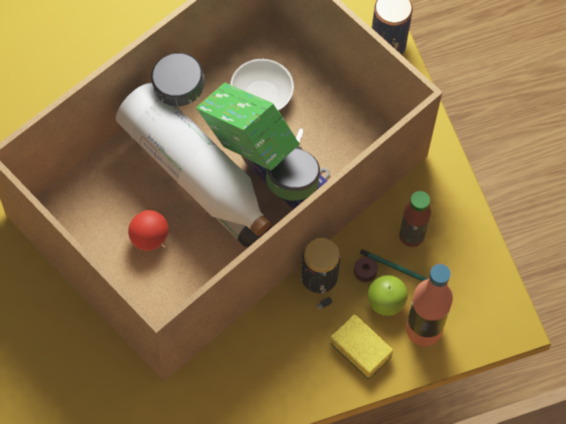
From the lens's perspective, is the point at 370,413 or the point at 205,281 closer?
the point at 205,281

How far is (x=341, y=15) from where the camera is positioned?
2.507 meters

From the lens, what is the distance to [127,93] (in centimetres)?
255.0

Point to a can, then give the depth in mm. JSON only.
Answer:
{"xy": [294, 176], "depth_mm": 2433}

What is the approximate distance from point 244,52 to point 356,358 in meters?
0.608

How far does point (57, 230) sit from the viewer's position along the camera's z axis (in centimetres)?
231.6

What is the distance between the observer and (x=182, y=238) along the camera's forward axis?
2547mm

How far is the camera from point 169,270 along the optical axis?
2521 mm

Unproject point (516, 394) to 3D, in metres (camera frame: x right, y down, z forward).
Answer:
(0.485, 0.378, 3.178)

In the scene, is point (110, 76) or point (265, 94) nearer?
point (110, 76)

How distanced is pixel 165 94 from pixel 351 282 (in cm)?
43.2

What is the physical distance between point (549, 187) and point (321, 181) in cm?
104.7

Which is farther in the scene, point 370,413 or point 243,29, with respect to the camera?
point 370,413

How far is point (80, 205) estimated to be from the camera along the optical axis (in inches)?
101.12

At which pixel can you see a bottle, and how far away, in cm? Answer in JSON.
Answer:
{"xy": [430, 307], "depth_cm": 234.3}

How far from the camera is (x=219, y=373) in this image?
8.039 feet

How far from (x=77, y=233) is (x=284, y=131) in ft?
1.350

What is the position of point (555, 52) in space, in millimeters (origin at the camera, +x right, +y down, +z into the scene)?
(629, -368, 3535)

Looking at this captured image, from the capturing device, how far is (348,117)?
2652 millimetres
